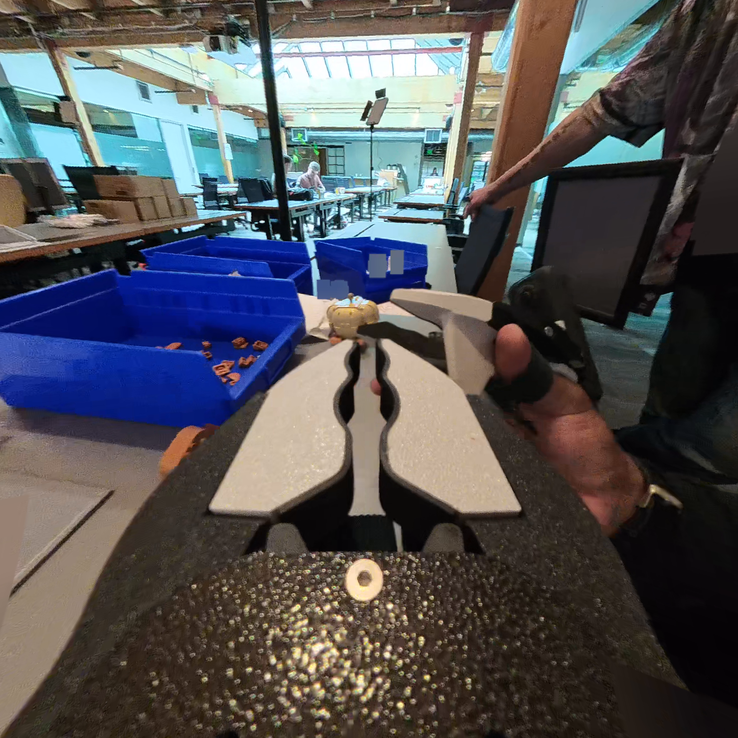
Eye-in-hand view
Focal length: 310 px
[request] camera distance: point (54, 315) less than point (93, 12)?
[reply] Yes
[request] How far away does point (300, 466) sit from the point where this was shot?
[reply] 2.8 inches
[request] Say the depth of point (589, 58).
[reply] 164.8 inches
